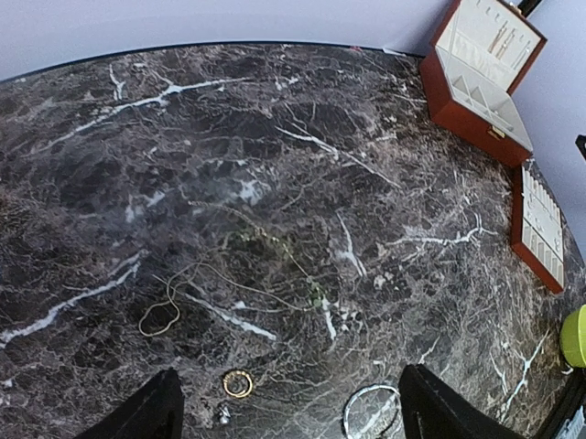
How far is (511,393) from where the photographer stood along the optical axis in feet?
0.978

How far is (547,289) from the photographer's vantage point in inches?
15.88

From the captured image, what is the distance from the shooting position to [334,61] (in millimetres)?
456

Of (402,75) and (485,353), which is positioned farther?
(402,75)

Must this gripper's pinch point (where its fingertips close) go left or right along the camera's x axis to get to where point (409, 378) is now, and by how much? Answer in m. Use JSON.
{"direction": "right", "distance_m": 0.036}

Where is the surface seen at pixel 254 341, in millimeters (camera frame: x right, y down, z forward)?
(-26, 101, 249)

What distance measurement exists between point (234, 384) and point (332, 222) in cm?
18.4

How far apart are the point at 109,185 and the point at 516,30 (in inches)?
30.08

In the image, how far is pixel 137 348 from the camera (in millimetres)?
217

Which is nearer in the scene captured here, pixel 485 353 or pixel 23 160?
pixel 23 160

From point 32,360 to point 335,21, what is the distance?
23.77 inches

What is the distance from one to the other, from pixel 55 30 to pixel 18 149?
170 mm

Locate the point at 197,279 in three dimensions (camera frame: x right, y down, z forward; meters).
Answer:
(-0.074, 0.050, 0.256)

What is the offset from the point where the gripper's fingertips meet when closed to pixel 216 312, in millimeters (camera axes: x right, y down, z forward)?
(-59, 22, 158)

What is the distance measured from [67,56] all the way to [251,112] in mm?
278

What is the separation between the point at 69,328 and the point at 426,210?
40.6 cm

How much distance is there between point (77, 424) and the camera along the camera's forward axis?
173 millimetres

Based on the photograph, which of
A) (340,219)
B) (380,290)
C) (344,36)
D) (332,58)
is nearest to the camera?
(380,290)

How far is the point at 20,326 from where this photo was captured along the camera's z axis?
0.615 ft

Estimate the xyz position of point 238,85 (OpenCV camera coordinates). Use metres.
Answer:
(-0.059, -0.170, 0.368)

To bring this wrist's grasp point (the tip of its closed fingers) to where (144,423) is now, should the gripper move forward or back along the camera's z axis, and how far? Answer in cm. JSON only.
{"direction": "back", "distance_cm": 3.0}

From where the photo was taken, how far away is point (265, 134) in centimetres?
34.5

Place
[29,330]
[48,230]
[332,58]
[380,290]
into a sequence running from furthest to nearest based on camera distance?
1. [332,58]
2. [380,290]
3. [48,230]
4. [29,330]

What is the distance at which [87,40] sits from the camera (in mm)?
314

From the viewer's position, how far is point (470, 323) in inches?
12.73

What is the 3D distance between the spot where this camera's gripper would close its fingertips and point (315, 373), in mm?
179

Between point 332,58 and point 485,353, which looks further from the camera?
point 332,58
